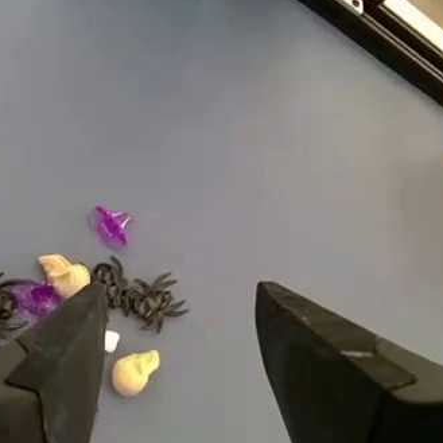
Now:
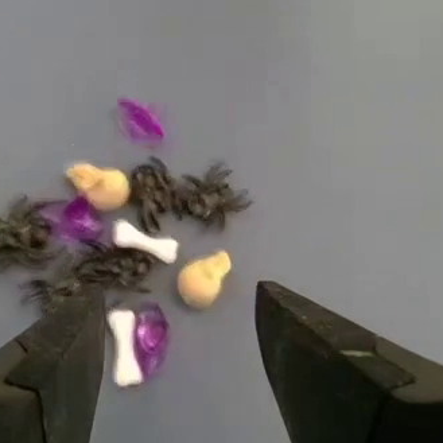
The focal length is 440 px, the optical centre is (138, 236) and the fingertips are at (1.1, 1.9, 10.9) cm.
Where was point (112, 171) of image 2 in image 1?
[78, 265]
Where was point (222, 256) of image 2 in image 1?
[154, 354]
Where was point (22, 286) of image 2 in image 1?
out of view
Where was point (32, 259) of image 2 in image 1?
out of view
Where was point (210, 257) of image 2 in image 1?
[143, 354]
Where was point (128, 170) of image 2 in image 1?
[91, 266]
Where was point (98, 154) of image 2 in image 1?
[69, 247]
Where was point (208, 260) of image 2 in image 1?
[141, 356]
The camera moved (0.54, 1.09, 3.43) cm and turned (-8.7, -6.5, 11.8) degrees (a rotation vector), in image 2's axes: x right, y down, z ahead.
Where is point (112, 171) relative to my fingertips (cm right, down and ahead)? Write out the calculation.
Same point in image 1: (78, 265)
Lens distortion: small
Corrected for the turn = (78, 265) rotated by (8.7, 6.5, -11.8) degrees = (128, 205)
Disparity in y = 205 - 171 = 34 px
Pixels from centre = 205 - 236 = -31 px
Depth = (focal length * move down - pixels from centre * move ahead) / disparity = (440 * 1.09 - (-31) * 3.43) / 34 = (479.6 - (-106.33)) / 34 = 585.93 / 34 = 17.2 cm
Right of the camera = (x - centre x) * depth / focal length = (112 - 138) * 17.2 / 440 = -1.0 cm
Down from the camera = (y - centre y) * depth / focal length = (171 - 236) * 17.2 / 440 = -2.5 cm
Offset = (right, down, depth) - fingertips = (-1.0, -2.5, 17.2) - (1.1, 1.9, 10.9) = (-2.1, -4.4, 6.3) cm
Would closing now pinch that exact spot? no
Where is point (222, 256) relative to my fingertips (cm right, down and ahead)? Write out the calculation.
Same point in image 1: (154, 354)
Lens distortion: small, but there's too little parallax to triangulate reliably
Depth by eye: about 16.6 cm
Right of the camera = (x - centre x) * depth / focal length = (222 - 138) * 16.6 / 440 = 3.2 cm
Down from the camera = (y - centre y) * depth / focal length = (256 - 236) * 16.6 / 440 = 0.8 cm
Offset = (right, down, depth) - fingertips = (3.2, 0.8, 16.6) - (1.1, 1.9, 10.9) = (2.1, -1.1, 5.7) cm
Would closing now pinch that exact spot? no
